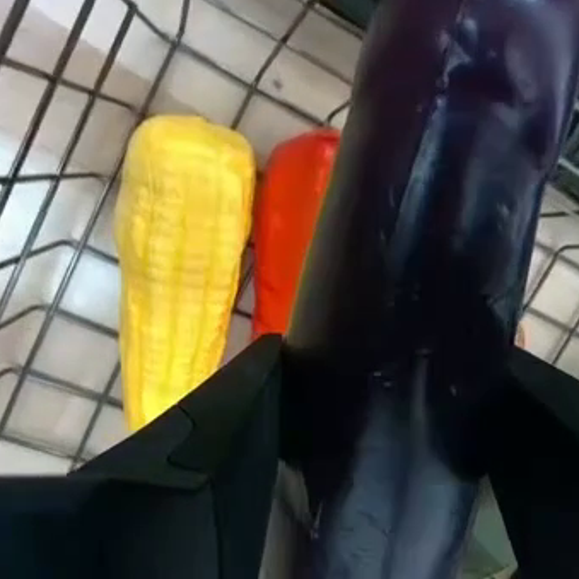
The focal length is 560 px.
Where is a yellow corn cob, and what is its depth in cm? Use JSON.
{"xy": [190, 173], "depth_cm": 16.0}
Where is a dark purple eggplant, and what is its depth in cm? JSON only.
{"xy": [470, 62], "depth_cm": 8.0}
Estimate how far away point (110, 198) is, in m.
0.20
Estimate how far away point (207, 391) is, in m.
0.08
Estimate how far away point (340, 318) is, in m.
0.08
